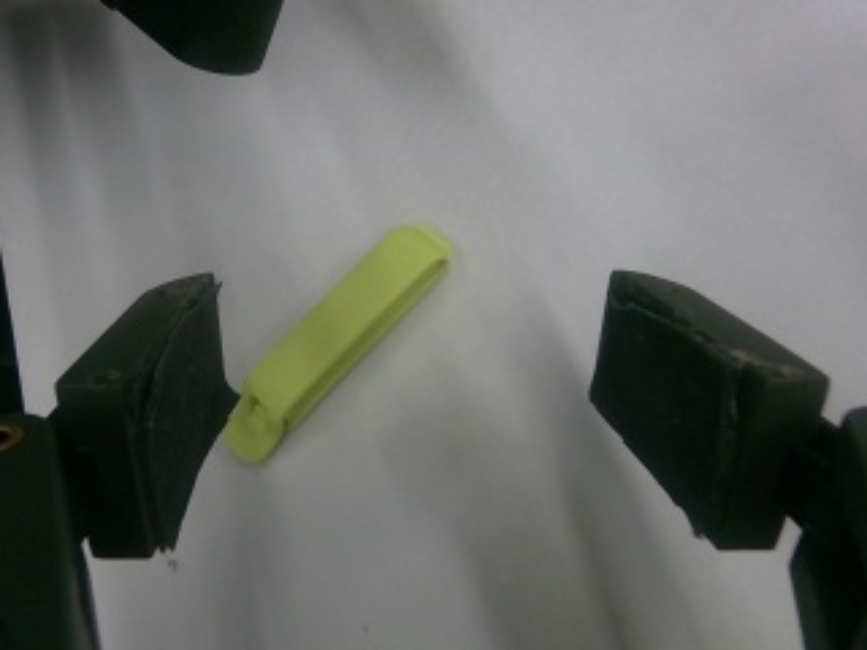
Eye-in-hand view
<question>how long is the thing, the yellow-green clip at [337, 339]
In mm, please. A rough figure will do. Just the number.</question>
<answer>67</answer>
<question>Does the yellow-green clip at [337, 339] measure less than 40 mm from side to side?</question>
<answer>yes</answer>
